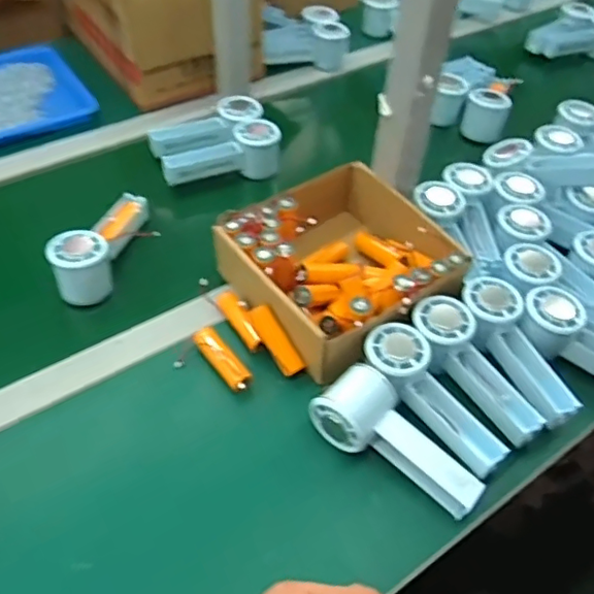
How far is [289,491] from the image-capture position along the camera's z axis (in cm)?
51.3

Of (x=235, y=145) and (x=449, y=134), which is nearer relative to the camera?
(x=235, y=145)

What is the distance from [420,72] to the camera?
552mm

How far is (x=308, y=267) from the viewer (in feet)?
1.979

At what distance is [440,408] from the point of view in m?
0.516

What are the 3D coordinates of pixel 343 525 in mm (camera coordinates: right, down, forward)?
(40, 193, 495)

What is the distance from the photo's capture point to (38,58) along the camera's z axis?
3.064 ft

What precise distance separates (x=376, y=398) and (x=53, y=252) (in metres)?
0.352

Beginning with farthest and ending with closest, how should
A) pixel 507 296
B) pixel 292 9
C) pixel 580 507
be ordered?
1. pixel 580 507
2. pixel 292 9
3. pixel 507 296

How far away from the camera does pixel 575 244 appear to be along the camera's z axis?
2.102ft

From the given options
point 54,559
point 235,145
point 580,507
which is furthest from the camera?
point 580,507

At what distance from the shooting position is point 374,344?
528 millimetres

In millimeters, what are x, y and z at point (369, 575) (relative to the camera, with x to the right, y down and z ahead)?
(59, 228, 479)

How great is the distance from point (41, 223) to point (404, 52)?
808 mm

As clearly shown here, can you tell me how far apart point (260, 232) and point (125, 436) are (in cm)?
23.3

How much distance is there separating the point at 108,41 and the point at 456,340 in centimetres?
68.7

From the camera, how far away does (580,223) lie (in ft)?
2.251

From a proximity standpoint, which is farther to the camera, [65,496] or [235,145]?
[235,145]

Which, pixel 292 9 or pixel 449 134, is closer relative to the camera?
pixel 449 134

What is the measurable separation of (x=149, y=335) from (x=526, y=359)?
1.230 ft

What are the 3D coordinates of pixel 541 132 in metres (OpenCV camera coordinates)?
(0.328, -0.220, 0.784)

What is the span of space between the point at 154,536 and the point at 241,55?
26.35 inches

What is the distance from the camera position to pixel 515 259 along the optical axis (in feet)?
2.022
